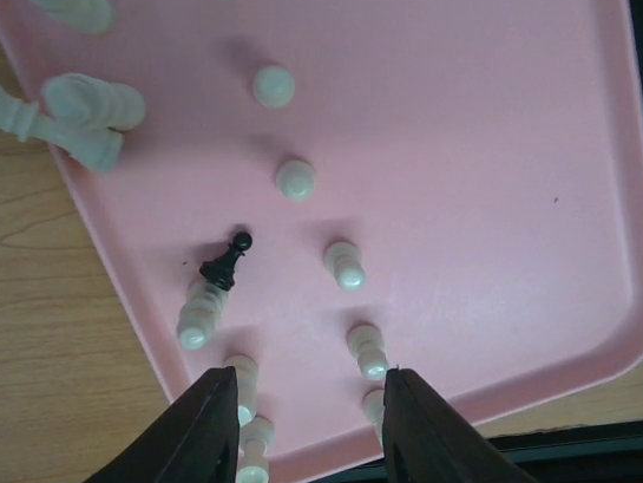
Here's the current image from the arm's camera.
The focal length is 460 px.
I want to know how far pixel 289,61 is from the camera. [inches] About 7.0 in.
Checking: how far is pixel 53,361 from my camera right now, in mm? 202 mm.
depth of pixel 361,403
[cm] About 21.7 cm.
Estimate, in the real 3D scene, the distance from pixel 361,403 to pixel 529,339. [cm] Looks like 8.3 cm.
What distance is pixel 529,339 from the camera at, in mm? The depth is 217 mm.
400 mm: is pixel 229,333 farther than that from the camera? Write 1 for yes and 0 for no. 0
